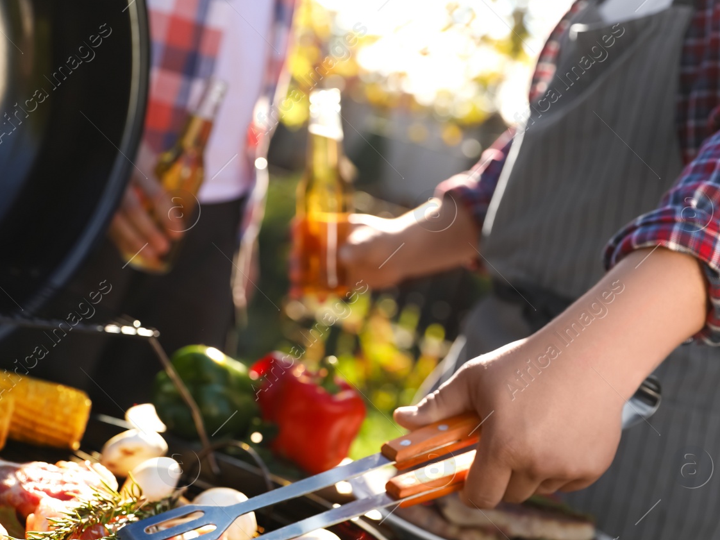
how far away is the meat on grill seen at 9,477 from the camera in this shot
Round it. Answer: 31 inches.
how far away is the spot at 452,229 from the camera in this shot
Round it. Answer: 50 inches.
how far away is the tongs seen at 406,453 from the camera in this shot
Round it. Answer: 30 inches.
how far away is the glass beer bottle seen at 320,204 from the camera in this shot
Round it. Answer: 50 inches.
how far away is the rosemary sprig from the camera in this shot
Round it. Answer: 29 inches.
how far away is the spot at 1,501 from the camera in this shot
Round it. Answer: 31 inches.
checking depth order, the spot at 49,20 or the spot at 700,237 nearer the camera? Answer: The spot at 700,237.
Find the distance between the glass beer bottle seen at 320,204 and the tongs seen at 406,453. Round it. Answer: 22 inches.
